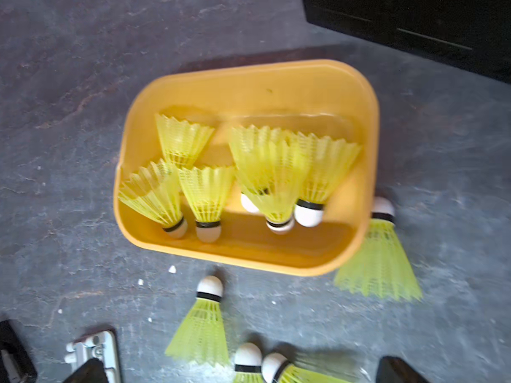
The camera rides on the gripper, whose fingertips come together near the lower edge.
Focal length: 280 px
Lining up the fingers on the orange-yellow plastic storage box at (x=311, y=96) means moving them 0.065 m to the right and 0.061 m up.
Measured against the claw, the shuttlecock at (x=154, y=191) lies left.
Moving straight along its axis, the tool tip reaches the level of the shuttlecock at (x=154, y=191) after 0.184 m.
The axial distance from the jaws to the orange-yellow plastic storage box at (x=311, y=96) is 0.226 m.
